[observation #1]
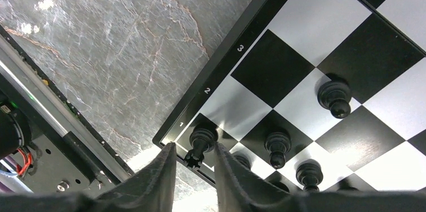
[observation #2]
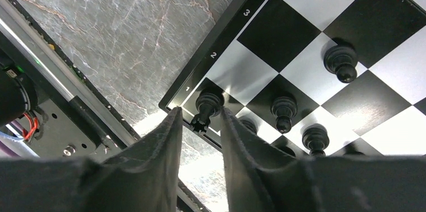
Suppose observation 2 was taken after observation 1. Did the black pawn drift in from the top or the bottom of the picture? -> the bottom
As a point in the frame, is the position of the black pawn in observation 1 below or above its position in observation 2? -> below
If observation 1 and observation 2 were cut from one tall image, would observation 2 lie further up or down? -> down
